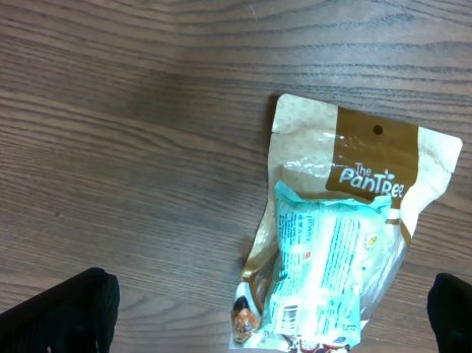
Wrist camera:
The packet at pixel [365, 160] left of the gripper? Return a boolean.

false

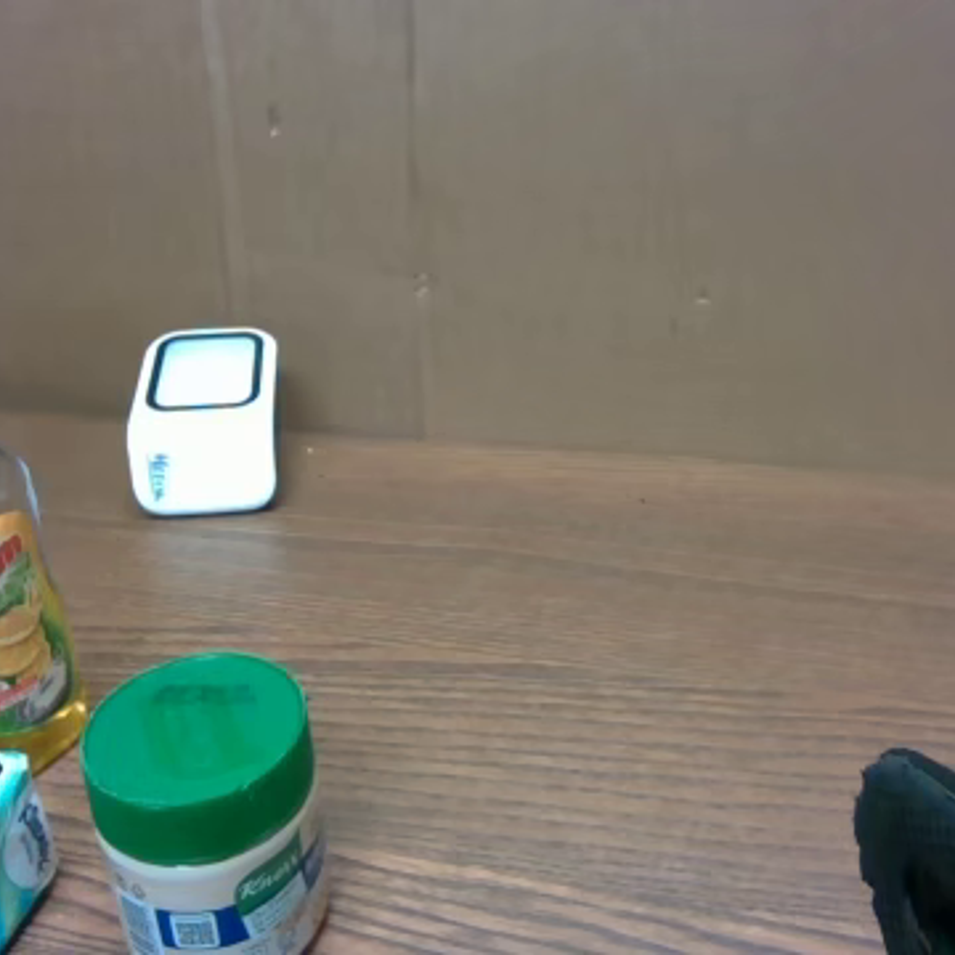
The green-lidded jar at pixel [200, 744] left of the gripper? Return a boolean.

true

